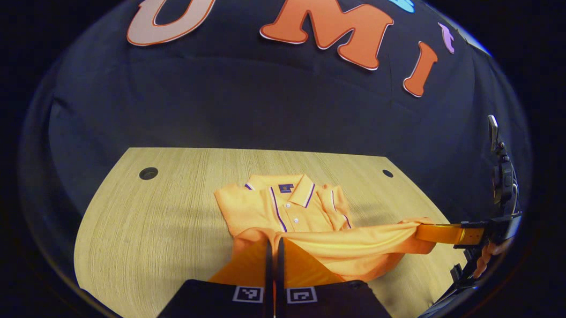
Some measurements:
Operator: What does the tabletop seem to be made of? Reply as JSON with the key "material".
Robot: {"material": "wood or wood-effect laminate"}
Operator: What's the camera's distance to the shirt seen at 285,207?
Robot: It's roughly 14.3 inches from the lens.
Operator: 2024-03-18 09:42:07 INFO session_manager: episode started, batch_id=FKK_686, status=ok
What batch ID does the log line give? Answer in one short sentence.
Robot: The batch ID is FKK_686.
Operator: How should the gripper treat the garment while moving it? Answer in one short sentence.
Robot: Grip the fabric gently and move it slowly so it doesn't stretch or snag.
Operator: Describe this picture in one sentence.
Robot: A wide-angle view shows grippers by an orange collared shirt on a light wood-grain table, with a dark cloth backdrop carrying large colourful letters behind it.
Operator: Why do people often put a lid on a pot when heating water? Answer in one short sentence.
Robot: A lid keeps heat in, so the water boils sooner.
